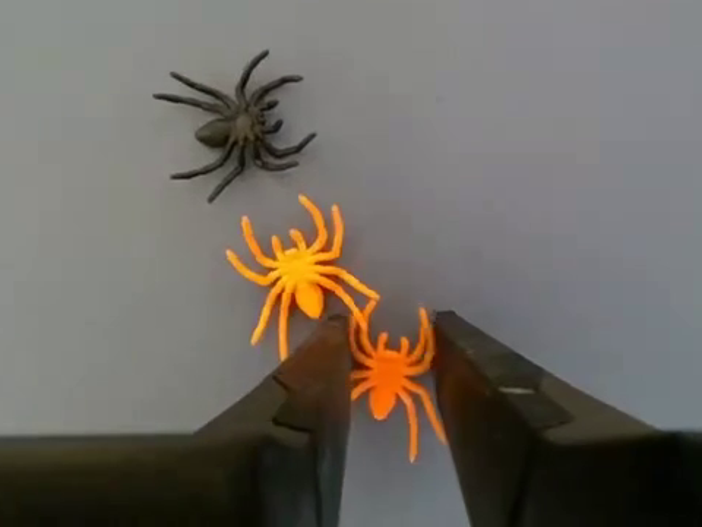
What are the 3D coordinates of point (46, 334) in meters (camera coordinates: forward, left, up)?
(0.100, 0.066, -0.015)

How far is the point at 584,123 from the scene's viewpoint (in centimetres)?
10.0

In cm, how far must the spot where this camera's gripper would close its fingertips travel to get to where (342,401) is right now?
2.5

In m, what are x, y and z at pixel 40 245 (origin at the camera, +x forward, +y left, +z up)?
(0.101, 0.068, 0.004)

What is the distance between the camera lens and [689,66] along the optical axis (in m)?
0.10

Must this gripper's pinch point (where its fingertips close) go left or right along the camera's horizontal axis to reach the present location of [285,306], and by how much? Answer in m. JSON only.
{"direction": "left", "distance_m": 0.022}

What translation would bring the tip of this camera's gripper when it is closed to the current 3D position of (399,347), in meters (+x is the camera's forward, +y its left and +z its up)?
(-0.010, -0.002, 0.000)

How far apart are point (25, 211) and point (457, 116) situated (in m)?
0.10

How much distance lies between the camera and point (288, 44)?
99 millimetres

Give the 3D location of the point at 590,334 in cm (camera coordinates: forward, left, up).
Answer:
(10.2, -5.1, -1.5)

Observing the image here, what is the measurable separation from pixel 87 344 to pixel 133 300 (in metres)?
0.01

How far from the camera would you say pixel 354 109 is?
10.0cm

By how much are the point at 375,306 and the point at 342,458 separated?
32 mm

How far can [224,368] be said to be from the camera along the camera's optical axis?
100 millimetres

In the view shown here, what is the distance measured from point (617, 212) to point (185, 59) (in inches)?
3.83

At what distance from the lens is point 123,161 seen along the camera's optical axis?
0.324 feet

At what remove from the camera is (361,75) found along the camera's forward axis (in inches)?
3.92

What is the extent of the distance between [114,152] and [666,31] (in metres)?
0.12

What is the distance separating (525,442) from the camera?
0.06 metres

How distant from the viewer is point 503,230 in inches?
3.96

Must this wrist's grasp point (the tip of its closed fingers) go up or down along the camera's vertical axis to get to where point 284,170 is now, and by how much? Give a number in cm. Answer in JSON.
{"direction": "up", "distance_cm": 3.7}
